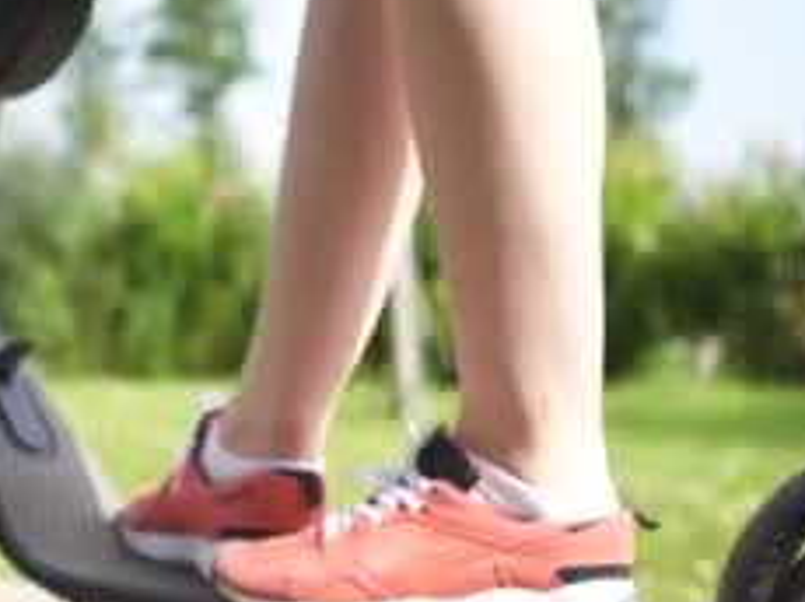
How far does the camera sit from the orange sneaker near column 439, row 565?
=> 1.68 m, roughly.
